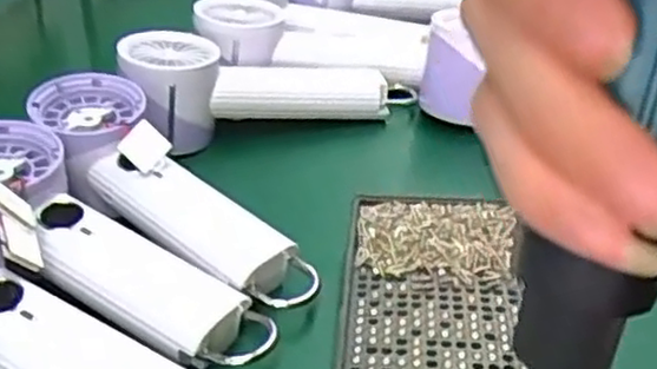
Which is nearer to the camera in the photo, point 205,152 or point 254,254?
point 254,254

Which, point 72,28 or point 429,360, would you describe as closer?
point 429,360

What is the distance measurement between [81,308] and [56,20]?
1400 millimetres

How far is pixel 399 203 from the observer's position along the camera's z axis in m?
0.42

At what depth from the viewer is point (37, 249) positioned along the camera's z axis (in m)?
0.36

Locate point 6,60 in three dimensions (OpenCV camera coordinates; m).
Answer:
(-0.641, -0.246, 1.607)

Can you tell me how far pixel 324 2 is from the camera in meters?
0.66

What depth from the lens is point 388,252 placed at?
1.308 ft

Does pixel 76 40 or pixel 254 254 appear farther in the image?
pixel 76 40

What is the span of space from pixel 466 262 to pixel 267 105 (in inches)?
7.66

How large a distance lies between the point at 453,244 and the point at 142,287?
14.8 cm

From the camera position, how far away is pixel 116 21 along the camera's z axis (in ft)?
6.17

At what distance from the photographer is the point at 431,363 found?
33.9 centimetres

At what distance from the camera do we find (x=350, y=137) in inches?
21.64

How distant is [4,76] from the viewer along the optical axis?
1.62 metres

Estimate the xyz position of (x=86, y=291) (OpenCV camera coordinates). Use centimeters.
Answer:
(-10.5, 4.7, 35.6)

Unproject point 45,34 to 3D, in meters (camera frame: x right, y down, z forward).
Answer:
(-0.577, -0.305, 1.647)

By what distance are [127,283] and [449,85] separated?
0.874 feet

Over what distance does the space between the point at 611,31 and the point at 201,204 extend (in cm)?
30.0

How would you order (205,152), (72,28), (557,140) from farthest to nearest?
(72,28)
(205,152)
(557,140)

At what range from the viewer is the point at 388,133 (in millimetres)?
551

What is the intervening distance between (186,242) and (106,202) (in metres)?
0.06

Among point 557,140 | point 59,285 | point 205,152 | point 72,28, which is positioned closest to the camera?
point 557,140
